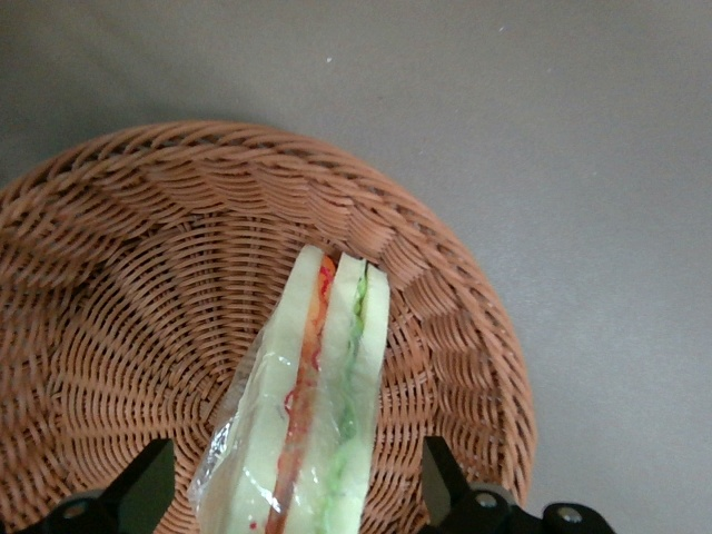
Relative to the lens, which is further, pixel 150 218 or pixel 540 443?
pixel 540 443

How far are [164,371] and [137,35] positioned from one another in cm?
17.8

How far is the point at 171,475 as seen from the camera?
0.436ft

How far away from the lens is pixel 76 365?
0.760 ft

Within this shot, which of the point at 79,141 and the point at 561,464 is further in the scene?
the point at 561,464

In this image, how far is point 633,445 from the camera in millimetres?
252

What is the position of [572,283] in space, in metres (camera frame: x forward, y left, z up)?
(0.240, -0.119, -0.006)

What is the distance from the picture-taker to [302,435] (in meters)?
0.152

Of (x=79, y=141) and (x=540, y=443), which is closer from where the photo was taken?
(x=79, y=141)

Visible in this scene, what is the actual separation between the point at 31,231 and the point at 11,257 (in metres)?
0.016

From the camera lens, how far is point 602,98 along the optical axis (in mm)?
227

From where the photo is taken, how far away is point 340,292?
19.8 cm

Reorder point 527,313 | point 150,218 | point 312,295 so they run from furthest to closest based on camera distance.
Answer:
point 527,313 > point 150,218 > point 312,295

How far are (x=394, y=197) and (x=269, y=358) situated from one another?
0.083 m

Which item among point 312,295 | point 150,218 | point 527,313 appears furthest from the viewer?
point 527,313

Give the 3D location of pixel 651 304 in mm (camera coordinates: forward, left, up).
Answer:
(241, -164, -18)

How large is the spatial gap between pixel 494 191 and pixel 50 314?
0.800ft

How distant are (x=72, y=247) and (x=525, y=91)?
244mm

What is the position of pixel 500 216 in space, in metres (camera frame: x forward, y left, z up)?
(0.235, -0.077, 0.031)

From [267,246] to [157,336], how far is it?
77 mm

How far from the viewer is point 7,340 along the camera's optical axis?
0.702 feet

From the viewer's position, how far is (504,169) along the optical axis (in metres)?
0.232

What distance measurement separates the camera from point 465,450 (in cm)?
21.8
